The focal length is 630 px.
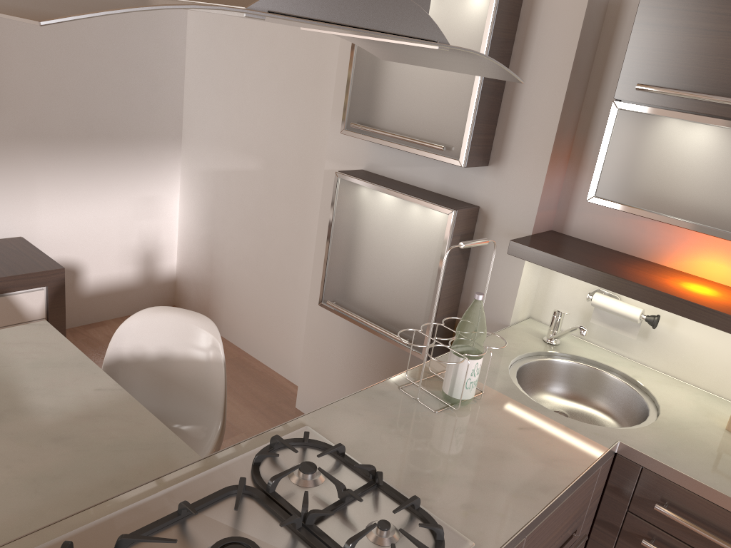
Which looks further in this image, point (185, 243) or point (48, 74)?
point (185, 243)

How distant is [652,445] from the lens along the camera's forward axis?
5.54 feet

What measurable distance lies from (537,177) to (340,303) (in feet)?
3.22

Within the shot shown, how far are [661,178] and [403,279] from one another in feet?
3.27

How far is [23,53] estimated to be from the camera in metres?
3.06

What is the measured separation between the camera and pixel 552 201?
2.24 meters

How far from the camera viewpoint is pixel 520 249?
6.83ft

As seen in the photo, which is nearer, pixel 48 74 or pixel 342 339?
pixel 342 339

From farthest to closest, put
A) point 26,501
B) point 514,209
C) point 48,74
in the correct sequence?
point 48,74, point 514,209, point 26,501

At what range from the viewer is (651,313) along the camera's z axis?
2.13m

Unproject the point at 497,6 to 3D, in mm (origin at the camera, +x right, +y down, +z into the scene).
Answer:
(419, -846, 2004)

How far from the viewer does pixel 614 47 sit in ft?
6.78

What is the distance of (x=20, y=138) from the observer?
3176mm

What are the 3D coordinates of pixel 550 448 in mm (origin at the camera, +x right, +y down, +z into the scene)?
(470, 443, 1606)

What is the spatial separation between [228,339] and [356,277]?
1530 mm

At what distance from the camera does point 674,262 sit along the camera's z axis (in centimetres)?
205

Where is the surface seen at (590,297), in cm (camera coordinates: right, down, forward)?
(77, 8, 218)

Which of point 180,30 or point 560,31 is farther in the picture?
point 180,30

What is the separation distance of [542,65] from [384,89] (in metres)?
0.58

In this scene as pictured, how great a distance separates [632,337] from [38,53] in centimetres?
298

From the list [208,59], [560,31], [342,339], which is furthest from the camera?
[208,59]

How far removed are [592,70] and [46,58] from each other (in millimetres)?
2582

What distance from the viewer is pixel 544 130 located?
6.95 feet
